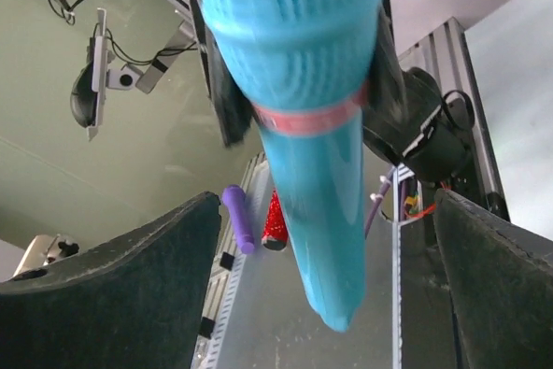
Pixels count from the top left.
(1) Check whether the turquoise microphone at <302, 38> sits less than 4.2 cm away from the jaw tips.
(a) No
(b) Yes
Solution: (a) No
